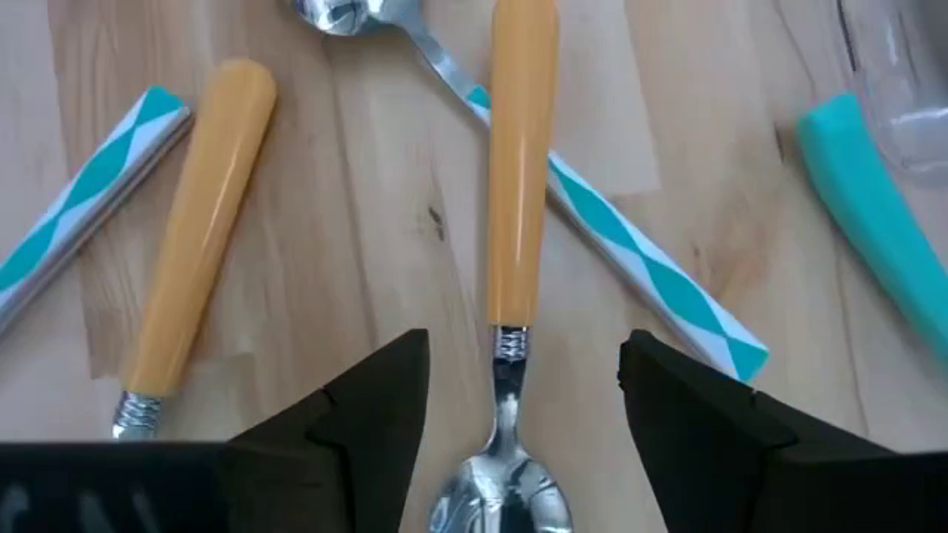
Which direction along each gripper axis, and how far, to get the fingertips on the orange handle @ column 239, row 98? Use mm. 80 millimetres left, 54 millimetres up and 51 millimetres forward
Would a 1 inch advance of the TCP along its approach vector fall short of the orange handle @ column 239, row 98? yes
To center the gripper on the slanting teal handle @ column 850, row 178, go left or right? right
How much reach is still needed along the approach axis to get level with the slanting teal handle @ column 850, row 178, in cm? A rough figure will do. 5 centimetres
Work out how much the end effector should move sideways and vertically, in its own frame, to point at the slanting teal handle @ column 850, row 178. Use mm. 106 millimetres right and 30 millimetres up
